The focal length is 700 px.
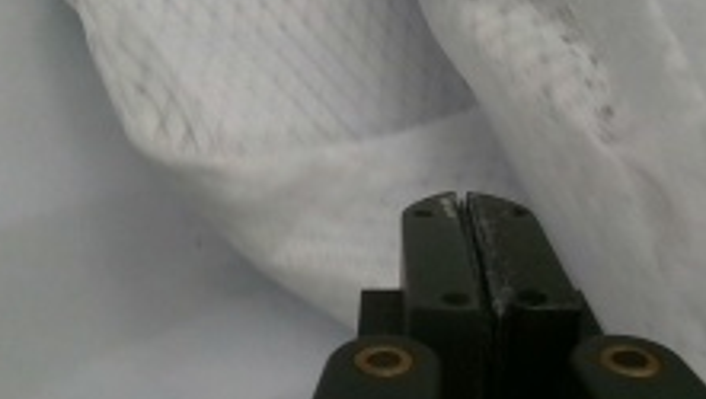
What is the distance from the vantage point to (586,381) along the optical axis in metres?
0.07

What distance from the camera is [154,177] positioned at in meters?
0.16

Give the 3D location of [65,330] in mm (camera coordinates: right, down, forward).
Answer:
(-56, 26, 139)

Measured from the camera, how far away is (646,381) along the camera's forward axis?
67mm

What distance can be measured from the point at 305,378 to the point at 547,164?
0.07 m

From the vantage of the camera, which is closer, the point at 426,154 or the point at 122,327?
the point at 122,327

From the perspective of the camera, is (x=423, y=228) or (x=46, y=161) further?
(x=46, y=161)

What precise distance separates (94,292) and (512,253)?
0.09 m

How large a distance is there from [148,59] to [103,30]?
0.036 ft

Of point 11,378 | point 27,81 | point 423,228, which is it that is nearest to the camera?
point 423,228

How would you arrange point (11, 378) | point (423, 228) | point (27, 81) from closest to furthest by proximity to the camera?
point (423, 228) < point (11, 378) < point (27, 81)

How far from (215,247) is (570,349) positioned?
0.09 m

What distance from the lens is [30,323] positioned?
0.450 ft

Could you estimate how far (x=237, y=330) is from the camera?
0.15 metres

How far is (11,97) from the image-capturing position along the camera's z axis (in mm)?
155

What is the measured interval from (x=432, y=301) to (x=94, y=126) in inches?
4.16

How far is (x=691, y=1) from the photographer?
238 millimetres

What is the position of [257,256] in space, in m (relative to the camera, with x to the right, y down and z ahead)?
(-0.019, 0.012, 0.143)

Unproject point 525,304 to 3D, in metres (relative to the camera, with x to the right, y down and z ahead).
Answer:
(0.020, 0.012, 0.079)

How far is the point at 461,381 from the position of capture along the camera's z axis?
0.08 m

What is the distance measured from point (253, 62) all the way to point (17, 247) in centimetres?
6.8

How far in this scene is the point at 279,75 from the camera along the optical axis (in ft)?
0.57
